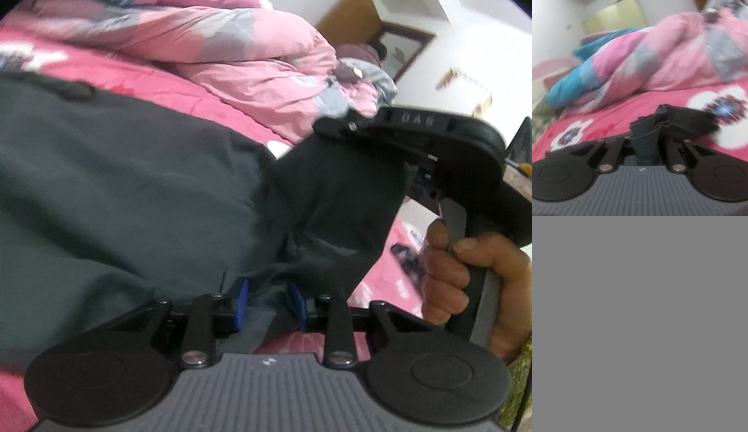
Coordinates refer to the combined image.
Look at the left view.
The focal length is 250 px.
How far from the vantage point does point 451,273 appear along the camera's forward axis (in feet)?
0.387

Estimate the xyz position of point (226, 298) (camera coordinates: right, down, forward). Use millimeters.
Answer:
(-19, 31, 108)

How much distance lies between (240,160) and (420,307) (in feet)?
1.110

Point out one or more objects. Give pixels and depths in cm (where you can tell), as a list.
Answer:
- wooden framed mirror (404,46)
- dark grey garment (116,200): 13.2 cm
- pink bed sheet (186,97): 37.0 cm

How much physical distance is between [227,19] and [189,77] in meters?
0.158

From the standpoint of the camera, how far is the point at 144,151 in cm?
17.1

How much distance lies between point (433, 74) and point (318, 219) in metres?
2.209

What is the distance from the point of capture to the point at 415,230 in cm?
88.6

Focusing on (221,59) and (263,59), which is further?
(263,59)

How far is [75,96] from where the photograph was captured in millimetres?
135

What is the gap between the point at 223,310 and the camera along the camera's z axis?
0.324ft

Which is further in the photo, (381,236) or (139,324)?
(381,236)

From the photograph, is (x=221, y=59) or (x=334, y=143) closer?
(x=334, y=143)

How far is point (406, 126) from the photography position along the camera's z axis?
11.2cm

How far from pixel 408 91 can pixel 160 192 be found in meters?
2.225

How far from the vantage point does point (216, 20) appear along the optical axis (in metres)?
0.369

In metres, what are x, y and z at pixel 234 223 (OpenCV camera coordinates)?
(-0.025, -0.005, 0.188)

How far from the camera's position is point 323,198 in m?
0.178
